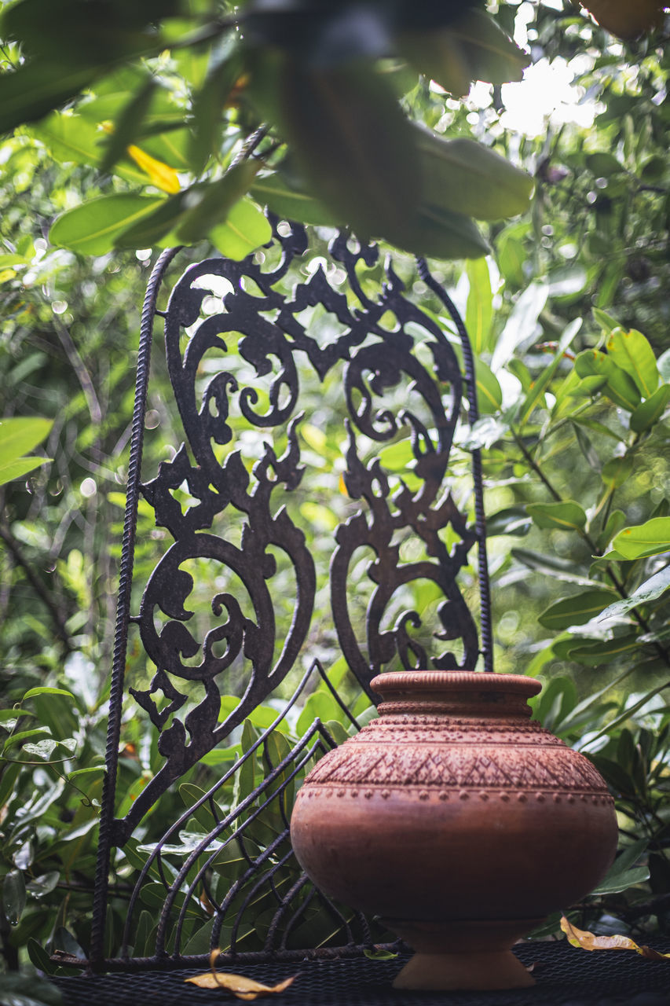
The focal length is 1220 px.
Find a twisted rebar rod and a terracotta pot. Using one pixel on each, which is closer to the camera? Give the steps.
Twisted rebar rod: pixel (125, 600), depth ≈ 100.5 cm
Terracotta pot: pixel (457, 825), depth ≈ 85.3 cm
Depths: 85.3 < 100.5
Closer: terracotta pot
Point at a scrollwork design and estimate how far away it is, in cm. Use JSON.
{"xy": [251, 497], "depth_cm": 113.4}
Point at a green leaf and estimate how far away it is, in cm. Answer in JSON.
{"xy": [351, 144], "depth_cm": 54.9}
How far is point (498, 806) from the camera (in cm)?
86.1
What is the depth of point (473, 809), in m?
0.858
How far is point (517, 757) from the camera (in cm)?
89.9
